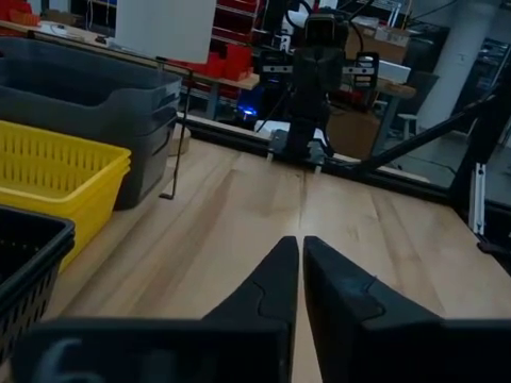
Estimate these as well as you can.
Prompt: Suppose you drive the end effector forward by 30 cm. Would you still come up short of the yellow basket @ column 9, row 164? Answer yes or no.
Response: no

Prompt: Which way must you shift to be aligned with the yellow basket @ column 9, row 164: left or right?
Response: left

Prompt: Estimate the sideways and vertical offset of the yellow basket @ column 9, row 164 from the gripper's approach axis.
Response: left by 26.2 cm, then down by 2.8 cm

